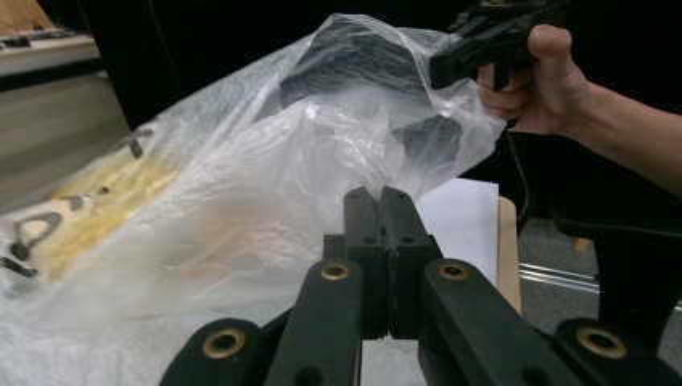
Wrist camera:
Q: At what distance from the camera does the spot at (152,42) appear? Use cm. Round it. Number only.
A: 131
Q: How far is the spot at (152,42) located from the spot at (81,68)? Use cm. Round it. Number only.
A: 30
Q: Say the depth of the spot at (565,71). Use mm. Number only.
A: 270
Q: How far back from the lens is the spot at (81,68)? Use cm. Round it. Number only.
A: 109
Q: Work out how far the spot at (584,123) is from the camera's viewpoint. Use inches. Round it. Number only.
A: 13
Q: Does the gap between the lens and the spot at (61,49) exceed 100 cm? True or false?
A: true
